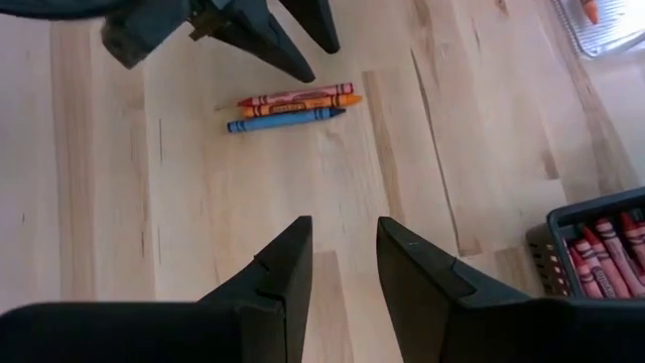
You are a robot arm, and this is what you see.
### How far left/right must the TCP travel to sit in line with the black basket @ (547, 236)?
Right 12.8 cm.

### How far left/right must the TCP travel to sit in line with the blue crayon @ (280, 120)?
Left 4.1 cm.

### How far left/right must the TCP travel to sit in line with the red crayon @ (610, 268)?
Right 18.5 cm.

### I want to know the distance between the gripper fingertips and the orange crayon @ (341, 100).
16.5 cm.

### Is the black basket still farther away than 20 cm along the line the tool tip is pointing? Return a boolean.
False

### how far is the red crayon @ (610, 268) in front of gripper along the direction its pointing
8.8 cm.

### Is the red crayon @ (610, 268) higher or lower than the gripper's aim point in the wrist camera, and by what distance?
Down 7.8 cm.

